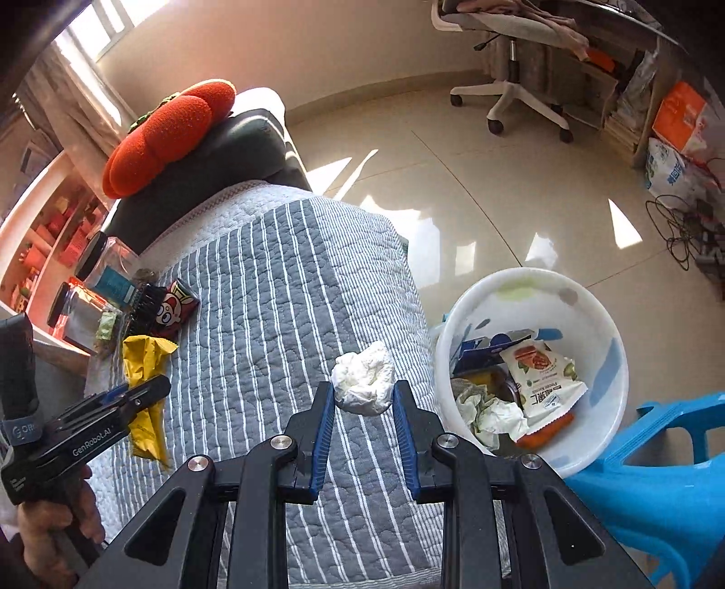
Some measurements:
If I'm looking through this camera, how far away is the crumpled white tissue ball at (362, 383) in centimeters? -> 12.0 centimeters
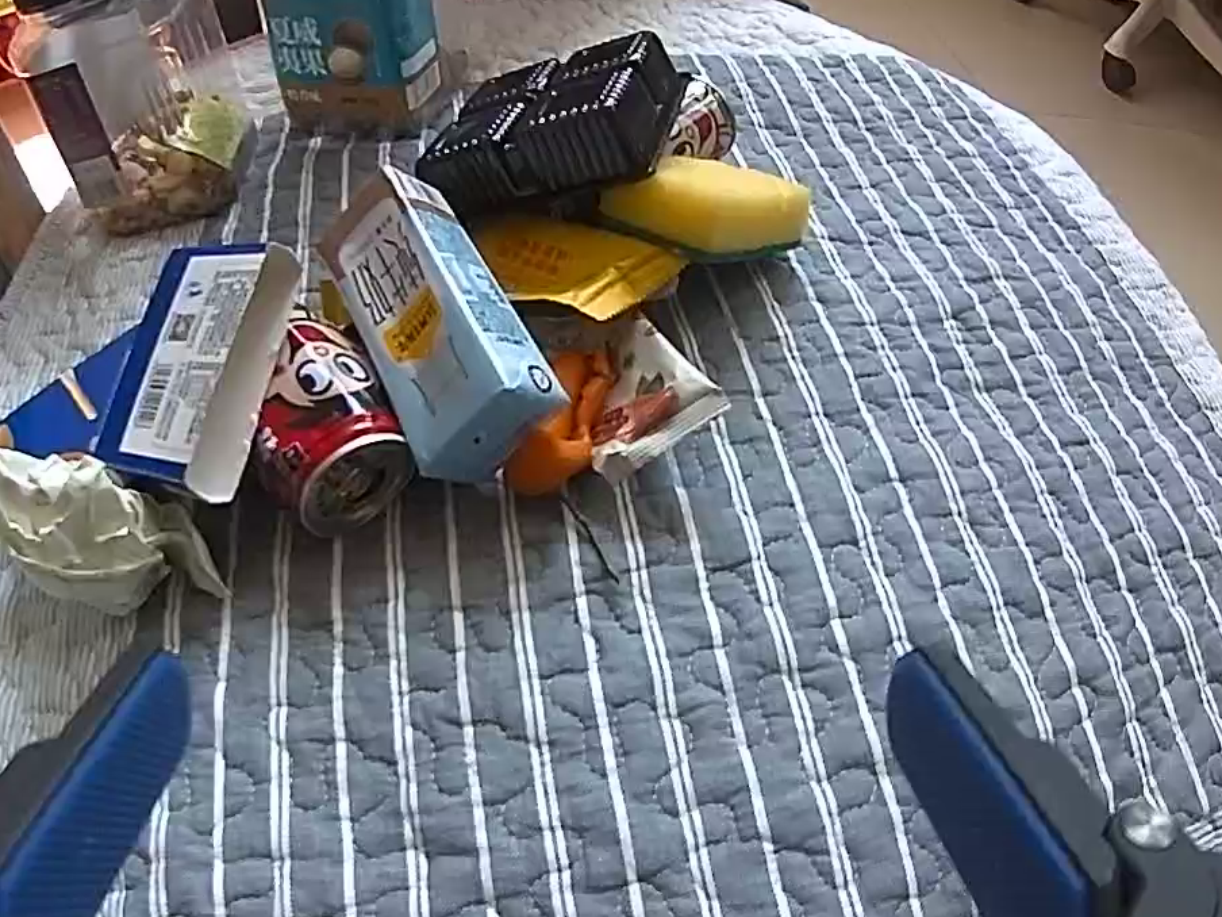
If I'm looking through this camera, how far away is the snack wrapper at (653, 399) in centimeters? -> 30.1 centimeters
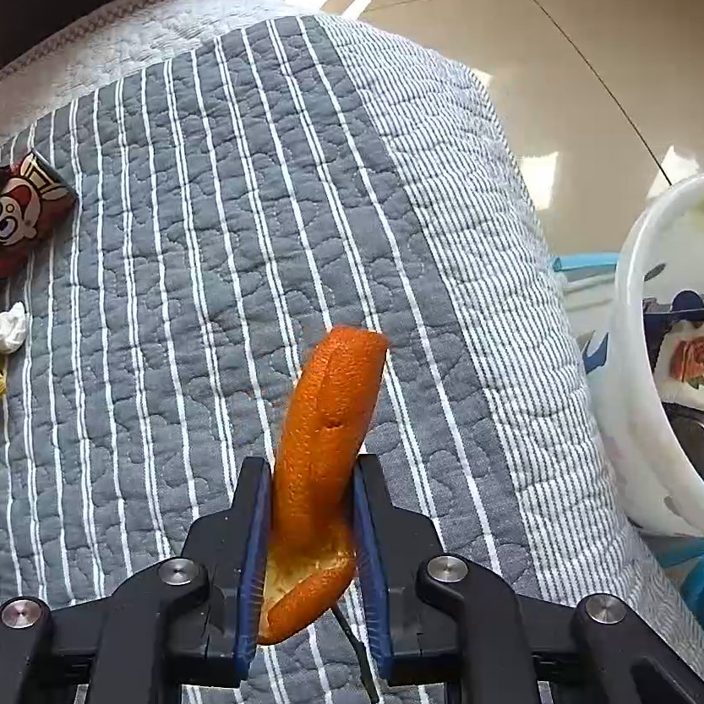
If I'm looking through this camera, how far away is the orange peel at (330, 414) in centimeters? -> 10.9 centimeters
